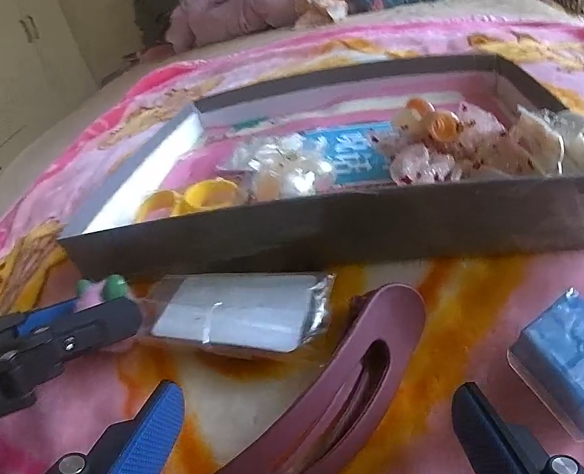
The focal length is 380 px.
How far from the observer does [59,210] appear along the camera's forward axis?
1.252ft

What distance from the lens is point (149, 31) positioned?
2.03 meters

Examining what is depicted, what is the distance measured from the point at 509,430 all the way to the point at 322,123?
27.6 centimetres

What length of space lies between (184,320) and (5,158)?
2.58 meters

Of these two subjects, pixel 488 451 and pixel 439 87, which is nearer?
pixel 488 451

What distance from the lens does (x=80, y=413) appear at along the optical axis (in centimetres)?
15.5

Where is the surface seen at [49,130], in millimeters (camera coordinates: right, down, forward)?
(-923, -435, 1208)

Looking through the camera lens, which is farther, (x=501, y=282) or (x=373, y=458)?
(x=501, y=282)

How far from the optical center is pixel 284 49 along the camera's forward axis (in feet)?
1.95

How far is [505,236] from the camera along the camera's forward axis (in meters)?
0.14

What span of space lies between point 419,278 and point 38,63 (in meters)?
2.95

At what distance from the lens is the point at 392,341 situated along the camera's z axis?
129 mm

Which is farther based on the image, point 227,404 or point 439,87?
point 439,87

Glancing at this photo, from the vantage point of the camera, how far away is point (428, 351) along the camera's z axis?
135 mm

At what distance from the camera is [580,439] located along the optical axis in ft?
0.28

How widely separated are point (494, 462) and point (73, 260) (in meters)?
0.24

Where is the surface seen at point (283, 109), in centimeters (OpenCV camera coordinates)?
(-1.0, -12.4, 35.7)

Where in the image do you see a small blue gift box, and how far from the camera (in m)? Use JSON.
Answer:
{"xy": [578, 363], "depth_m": 0.087}

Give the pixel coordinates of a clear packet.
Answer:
[241,316]

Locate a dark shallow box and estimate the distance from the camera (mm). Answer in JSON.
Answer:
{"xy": [351, 233], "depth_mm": 159}
